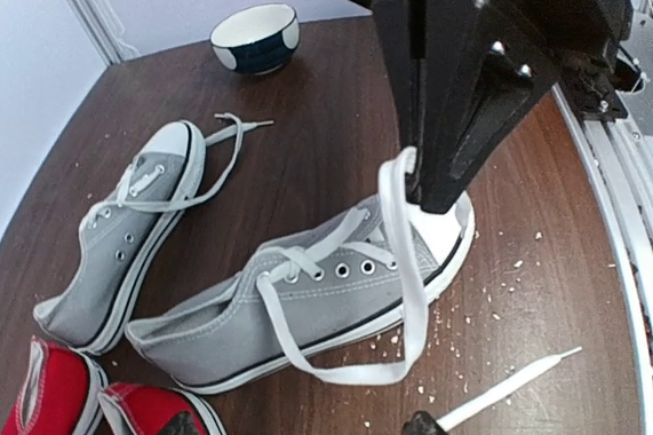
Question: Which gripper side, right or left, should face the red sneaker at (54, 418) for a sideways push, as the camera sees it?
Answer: left

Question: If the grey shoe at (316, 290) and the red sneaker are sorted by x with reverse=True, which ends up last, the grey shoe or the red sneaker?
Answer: the red sneaker

